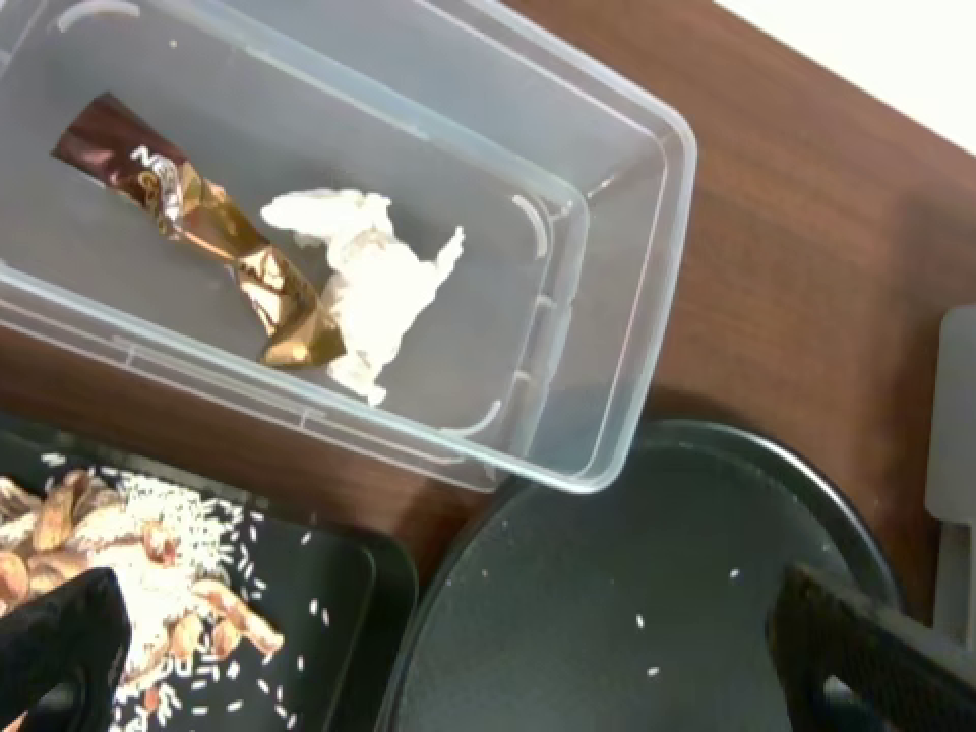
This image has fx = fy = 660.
(1) Before approaching the brown-gold snack wrapper at x=114, y=149, how far must I move horizontally and vertically to be lined up? Reply in plain English.
Solution: 14.3 centimeters to the left and 3.3 centimeters up, then it's aligned.
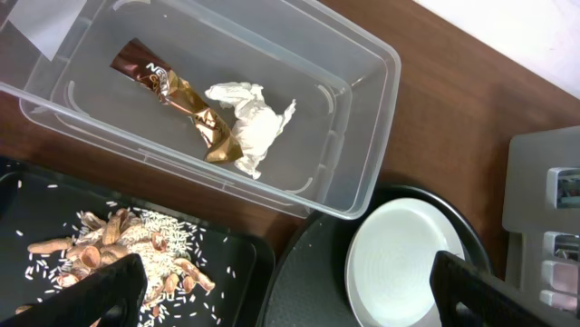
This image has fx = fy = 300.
(2) Before approaching the brown-gold snack wrapper at x=136, y=62, how far must I move horizontally and vertically to be lined up? Reply in plain English.
Solution: 14.5 centimeters to the left and 3.7 centimeters up, then it's aligned.
